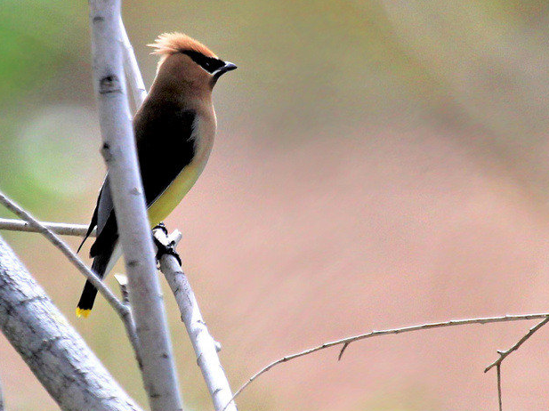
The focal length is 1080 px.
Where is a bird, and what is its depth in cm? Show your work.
Position in the image: (161, 144)
Opposite edges: (84, 314), (205, 46)
Apparent size = sqrt((205 - 84)^2 + (314 - 46)^2) = 294 px
Physical size: about 15.0 cm
Depth = focal length * physical size / apparent size = 1080 * 15.0 / 294 = 55.1 cm
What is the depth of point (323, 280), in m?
0.698
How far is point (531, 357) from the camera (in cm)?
72.4
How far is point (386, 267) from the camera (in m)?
0.727
